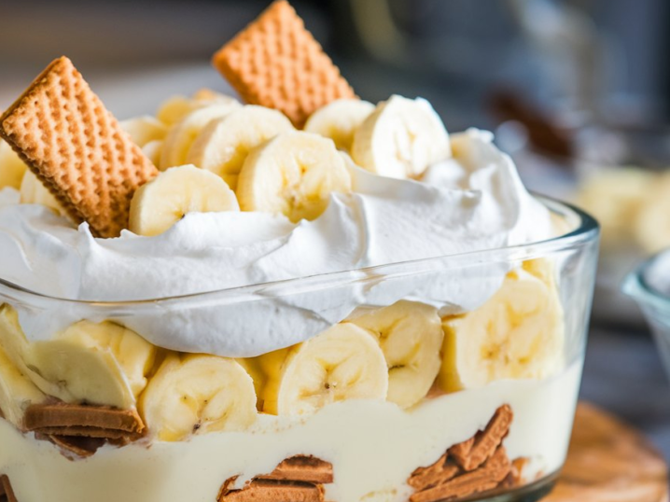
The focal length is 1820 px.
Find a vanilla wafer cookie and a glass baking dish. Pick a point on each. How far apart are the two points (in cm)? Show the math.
Vanilla wafer cookie: at (76, 148), depth ≈ 45.0 cm
Glass baking dish: at (268, 427), depth ≈ 43.3 cm
Gap in the image plane ≈ 8.2 cm
Depth gap = 45.0 - 43.3 = 1.7 cm
Total distance = √(gap in the image plane² + depth gap²) = √(8.2² + 1.7²) = 8.4 cm
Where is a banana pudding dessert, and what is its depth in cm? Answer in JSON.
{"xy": [213, 304], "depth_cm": 41.5}
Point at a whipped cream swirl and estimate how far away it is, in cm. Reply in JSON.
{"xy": [222, 254], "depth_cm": 43.0}
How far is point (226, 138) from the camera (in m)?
0.466
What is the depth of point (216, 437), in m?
0.427
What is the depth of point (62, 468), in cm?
42.7
